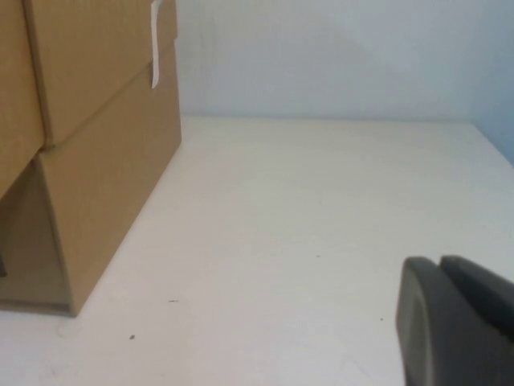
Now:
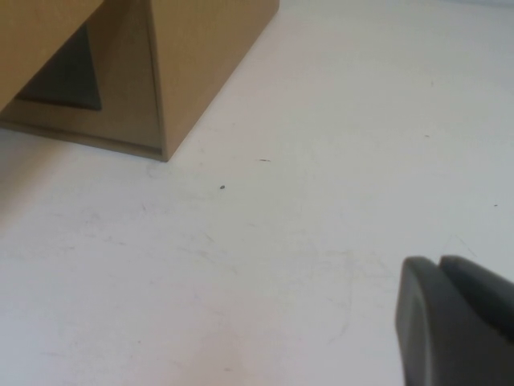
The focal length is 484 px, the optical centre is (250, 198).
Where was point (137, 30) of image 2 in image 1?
[36, 205]
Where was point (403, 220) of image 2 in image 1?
[303, 347]
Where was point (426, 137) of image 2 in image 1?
[319, 256]
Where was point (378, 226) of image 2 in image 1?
[281, 356]
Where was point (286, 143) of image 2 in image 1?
[193, 279]
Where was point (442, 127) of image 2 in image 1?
[332, 245]
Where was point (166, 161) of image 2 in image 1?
[75, 316]
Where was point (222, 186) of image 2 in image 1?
[132, 336]
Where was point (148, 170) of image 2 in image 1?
[57, 329]
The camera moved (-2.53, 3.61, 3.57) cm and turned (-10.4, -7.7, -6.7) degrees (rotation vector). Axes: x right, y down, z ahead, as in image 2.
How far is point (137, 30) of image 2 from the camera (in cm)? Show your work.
Match in image 1: (36, 205)
Lens distortion: small
Without the rotation = (36, 205) rotated by (10.4, 7.7, 6.7) degrees = (112, 98)
Disparity in y = 98 - 30 = 68 px
Pixels from centre = 98 - 198 = -100 px
Depth = (focal length * move down - pixels from centre * move ahead) / disparity = (484 * 3.61 - (-100) * 3.57) / 68 = (1747.24 - (-357)) / 68 = 2104.24 / 68 = 30.9 cm
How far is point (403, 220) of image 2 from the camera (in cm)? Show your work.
Match in image 1: (303, 347)
Lens distortion: small
Without the rotation = (303, 347) rotated by (10.4, 7.7, 6.7) degrees = (354, 266)
Disparity in x = 354 - 403 = -49 px
Pixels from centre = 354 - 250 = 104 px
Depth = (focal length * move right - pixels from centre * move ahead) / disparity = (484 * (-2.53) - 104 * 3.57) / (-49) = (-1224.52 - 371.28) / (-49) = -1595.8 / (-49) = 32.6 cm
